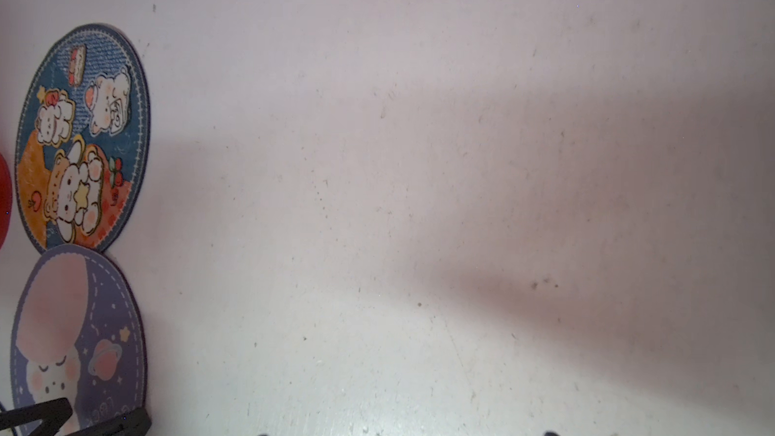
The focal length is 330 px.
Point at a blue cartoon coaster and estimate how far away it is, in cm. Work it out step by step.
Position in the image: (84, 128)
Opposite edges: (75, 243), (90, 24)
Apparent size = sqrt((90 - 75)^2 + (243 - 24)^2) = 220 px
Physical size ≈ 16.9 cm
Distance from the camera = focal length * physical size / apparent size = 330 * 16.9 / 220 = 25.3 cm
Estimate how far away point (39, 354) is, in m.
0.275
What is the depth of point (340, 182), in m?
0.182
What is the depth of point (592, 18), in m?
0.143
